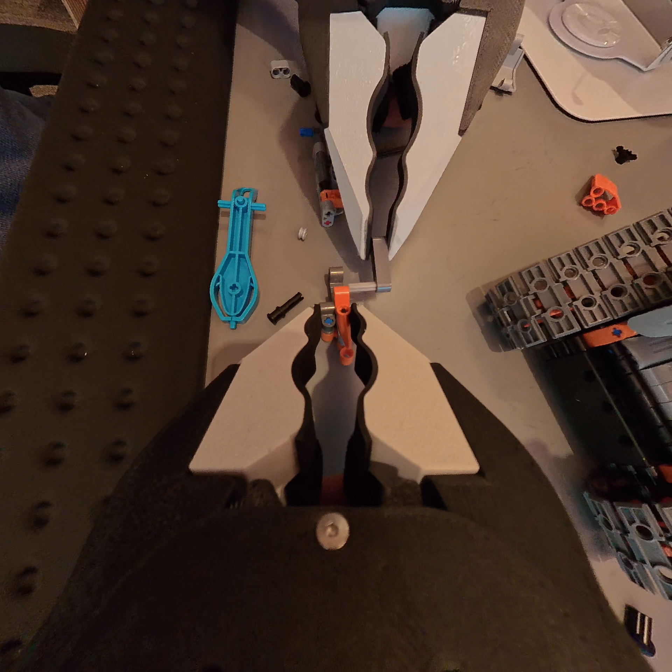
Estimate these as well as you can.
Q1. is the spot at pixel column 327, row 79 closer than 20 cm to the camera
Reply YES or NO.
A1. YES

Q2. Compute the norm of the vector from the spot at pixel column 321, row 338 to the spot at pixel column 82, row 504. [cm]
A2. Around 12.4 cm.

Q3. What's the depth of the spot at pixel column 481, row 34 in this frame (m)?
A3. About 0.117 m from the camera.

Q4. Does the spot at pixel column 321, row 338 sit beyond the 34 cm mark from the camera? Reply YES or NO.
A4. NO

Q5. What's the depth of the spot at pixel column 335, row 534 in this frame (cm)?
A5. I'd estimate 5.3 cm.

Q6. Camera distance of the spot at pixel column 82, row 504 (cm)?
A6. Roughly 11.2 cm.

